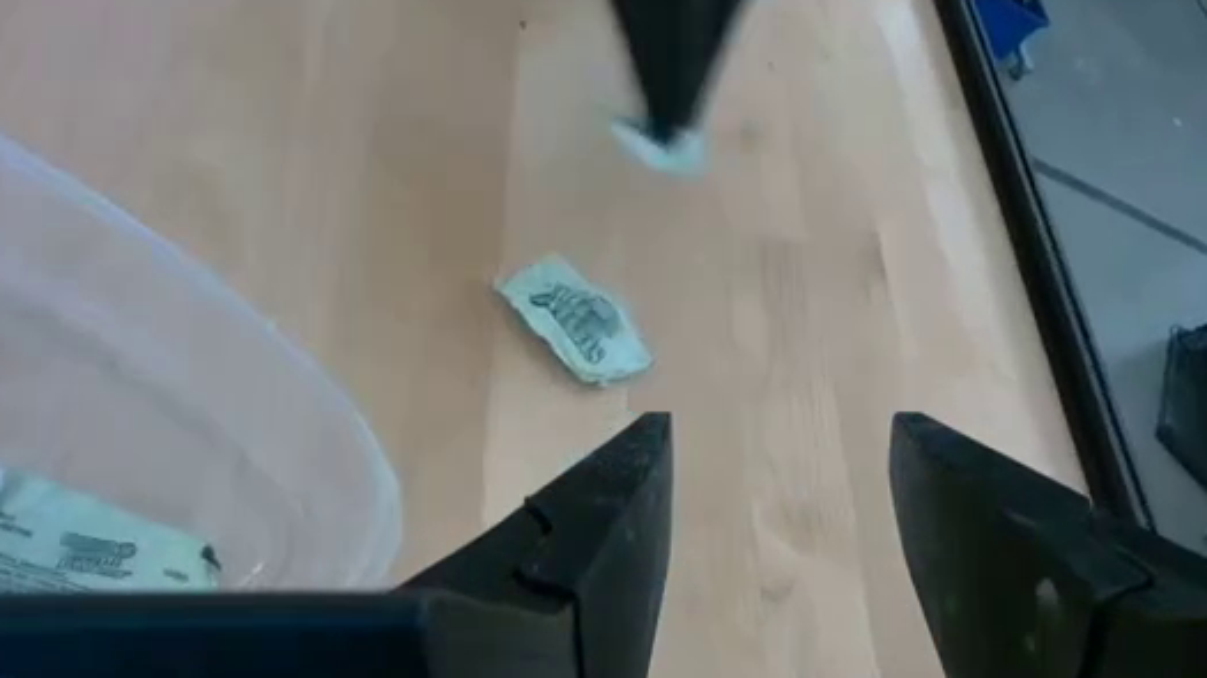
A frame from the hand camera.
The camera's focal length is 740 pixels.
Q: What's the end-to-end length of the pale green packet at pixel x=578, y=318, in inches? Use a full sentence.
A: Lengthwise, the pale green packet at pixel x=578, y=318 comes in at around 2.0 inches.
